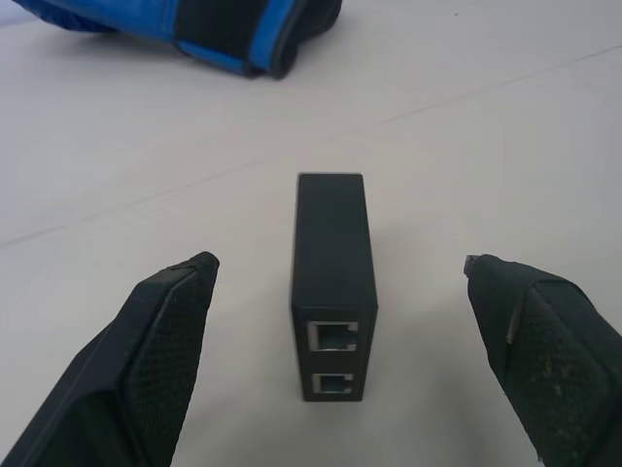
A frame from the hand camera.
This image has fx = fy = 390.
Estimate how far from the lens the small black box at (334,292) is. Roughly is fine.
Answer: About 0.09 meters
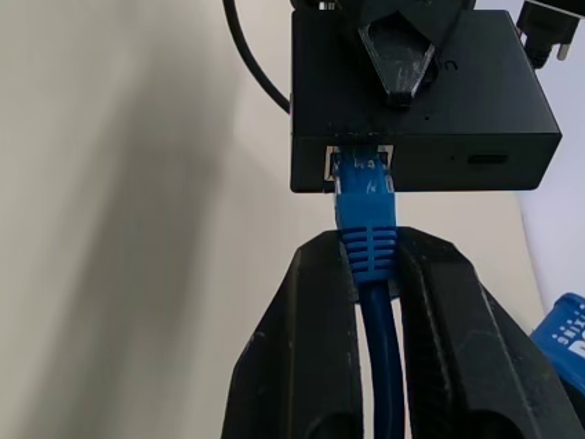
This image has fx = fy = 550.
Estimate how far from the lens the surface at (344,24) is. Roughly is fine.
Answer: About 0.12 meters
